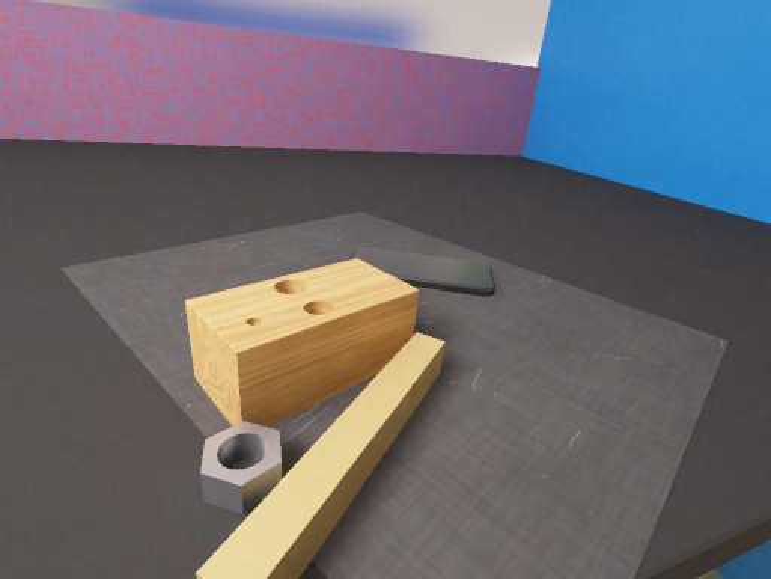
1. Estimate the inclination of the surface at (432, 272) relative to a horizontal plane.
0°
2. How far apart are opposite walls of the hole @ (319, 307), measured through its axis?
17mm
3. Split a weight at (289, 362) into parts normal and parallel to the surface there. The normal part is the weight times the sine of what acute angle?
0°
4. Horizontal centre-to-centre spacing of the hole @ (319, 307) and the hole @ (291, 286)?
31mm
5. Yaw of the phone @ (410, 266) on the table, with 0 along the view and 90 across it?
84°
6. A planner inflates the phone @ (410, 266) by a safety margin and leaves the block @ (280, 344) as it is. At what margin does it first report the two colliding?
77mm
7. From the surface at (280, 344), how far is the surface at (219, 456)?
55mm
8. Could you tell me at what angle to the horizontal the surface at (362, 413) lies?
0°
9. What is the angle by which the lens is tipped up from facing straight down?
65°
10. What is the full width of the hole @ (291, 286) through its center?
20mm
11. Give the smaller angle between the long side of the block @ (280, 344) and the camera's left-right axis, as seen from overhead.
43°
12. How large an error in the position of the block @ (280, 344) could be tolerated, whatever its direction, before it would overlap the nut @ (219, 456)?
6mm
